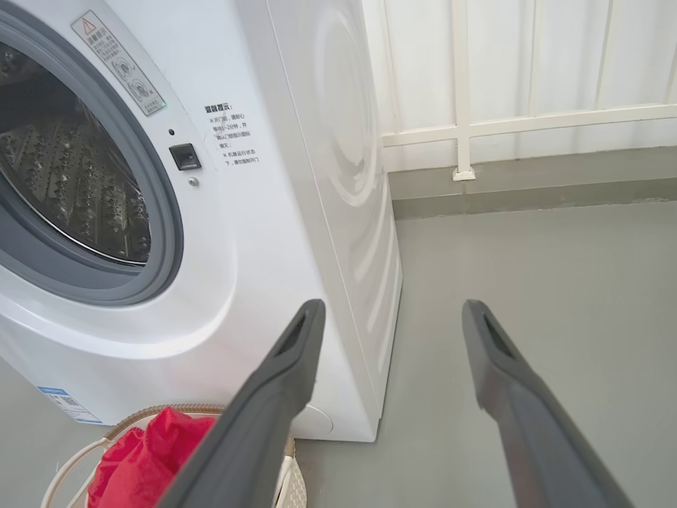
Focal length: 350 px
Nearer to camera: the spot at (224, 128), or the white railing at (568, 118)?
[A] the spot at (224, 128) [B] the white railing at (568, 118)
[A]
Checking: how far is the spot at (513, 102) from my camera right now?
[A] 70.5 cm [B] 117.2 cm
[B]
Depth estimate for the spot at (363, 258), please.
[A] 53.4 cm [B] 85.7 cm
[A]
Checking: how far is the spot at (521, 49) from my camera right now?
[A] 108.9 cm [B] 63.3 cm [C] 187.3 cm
[A]
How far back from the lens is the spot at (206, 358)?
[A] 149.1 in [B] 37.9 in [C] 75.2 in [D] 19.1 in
[D]
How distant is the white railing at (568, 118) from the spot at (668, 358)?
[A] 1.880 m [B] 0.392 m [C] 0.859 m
[C]
